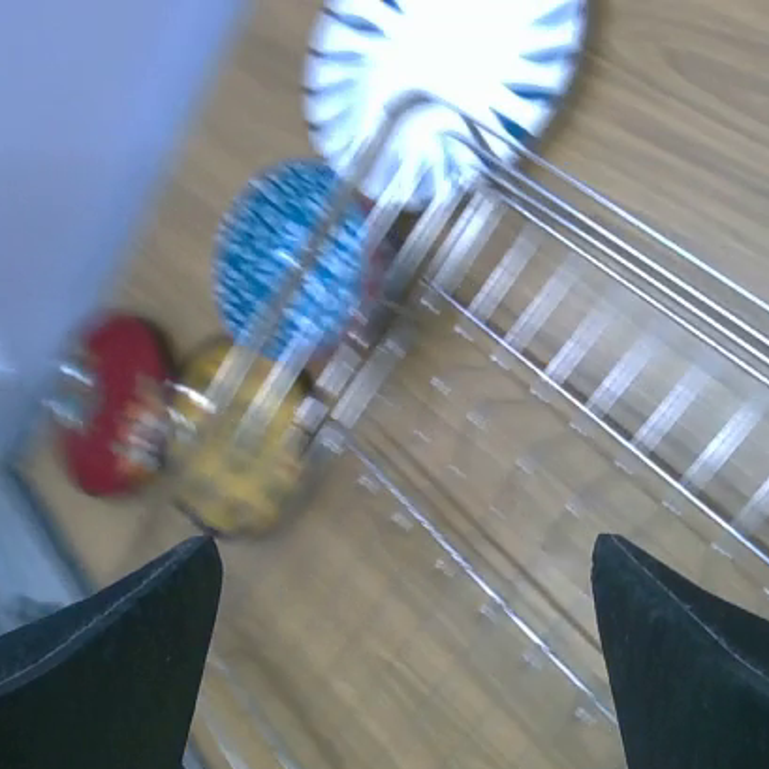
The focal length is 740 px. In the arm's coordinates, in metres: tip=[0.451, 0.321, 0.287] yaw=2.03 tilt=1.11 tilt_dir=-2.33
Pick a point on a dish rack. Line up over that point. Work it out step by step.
Dish rack: at (568, 384)
Going straight down, the gripper lands at: (727, 549)
Offset right in the image ≈ -0.079 m
Offset up in the image ≈ 0.094 m
Image right, in the arm's axes = (cos(yaw), sin(yaw)) = (cos(2.03), sin(2.03)) = (-0.443, 0.896)
Image up, in the arm's axes = (-sin(yaw), cos(yaw)) = (-0.896, -0.443)
Move = offset right · image right + offset up · image up = -0.079 · (-0.443, 0.896) + 0.094 · (-0.896, -0.443) = (-0.049, -0.112) m
Target = tip + move = (0.451, 0.321) + (-0.049, -0.112) = (0.402, 0.209) m
Length of the move = √((-0.049)² + (-0.112)²) = 0.122 m
Lined up before moving (within 0.02 m)? 0.122 ≥ 0.02, so no
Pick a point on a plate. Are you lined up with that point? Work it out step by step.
Plate: at (497, 57)
Going straight down, the gripper lands at: (727, 549)
Offset right in the image ≈ -0.109 m
Offset up in the image ≈ 0.296 m
Image right, in the arm's axes = (cos(yaw), sin(yaw)) = (cos(2.03), sin(2.03)) = (-0.443, 0.896)
Image up, in the arm's axes = (-sin(yaw), cos(yaw)) = (-0.896, -0.443)
Move = offset right · image right + offset up · image up = -0.109 · (-0.443, 0.896) + 0.296 · (-0.896, -0.443) = (-0.217, -0.229) m
Target = tip + move = (0.451, 0.321) + (-0.217, -0.229) = (0.234, 0.092) m
Length of the move = √((-0.217)² + (-0.229)²) = 0.315 m
Lined up (within 0.02 m)? 0.315 ≥ 0.02, so no
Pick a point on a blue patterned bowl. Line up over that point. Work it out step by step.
Blue patterned bowl: at (267, 224)
Going straight down, the gripper lands at: (727, 549)
Offset right in the image ≈ -0.238 m
Offset up in the image ≈ 0.200 m
Image right, in the arm's axes = (cos(yaw), sin(yaw)) = (cos(2.03), sin(2.03)) = (-0.443, 0.896)
Image up, in the arm's axes = (-sin(yaw), cos(yaw)) = (-0.896, -0.443)
Move = offset right · image right + offset up · image up = -0.238 · (-0.443, 0.896) + 0.200 · (-0.896, -0.443) = (-0.074, -0.302) m
Target = tip + move = (0.451, 0.321) + (-0.074, -0.302) = (0.377, 0.019) m
Length of the move = √((-0.074)² + (-0.302)²) = 0.311 m
Lined up before moving (within 0.02 m)? 0.311 ≥ 0.02, so no
